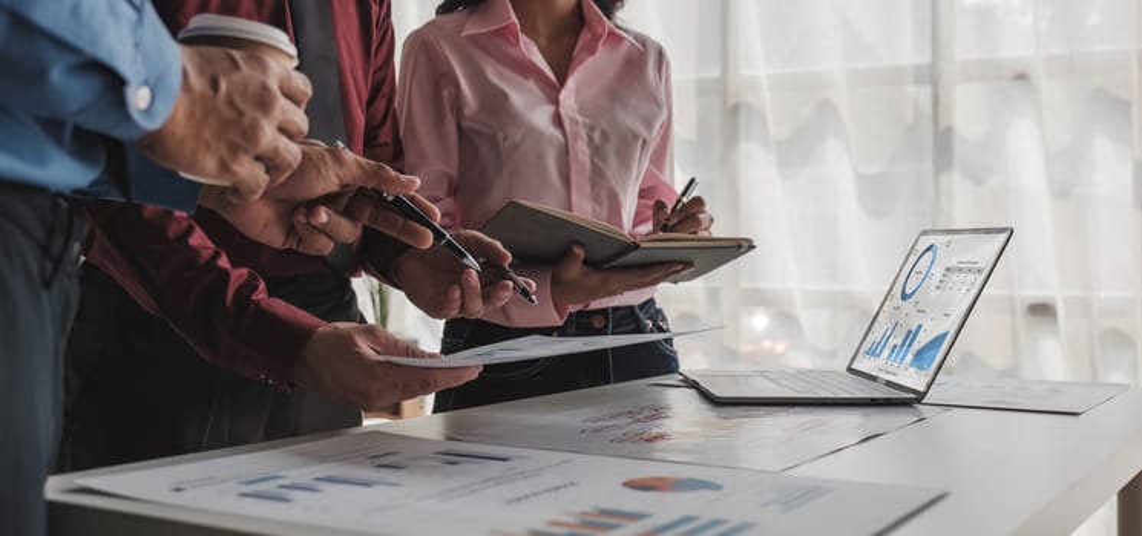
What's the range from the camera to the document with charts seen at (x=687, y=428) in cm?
122 centimeters.
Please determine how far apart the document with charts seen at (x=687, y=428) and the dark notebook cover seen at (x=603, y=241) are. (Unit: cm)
28 centimeters.
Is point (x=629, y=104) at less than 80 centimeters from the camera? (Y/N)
N.
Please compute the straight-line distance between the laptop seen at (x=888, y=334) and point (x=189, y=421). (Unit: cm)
62 centimeters.
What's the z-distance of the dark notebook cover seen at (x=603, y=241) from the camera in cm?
145 centimeters.
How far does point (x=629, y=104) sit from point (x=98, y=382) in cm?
73 centimeters.
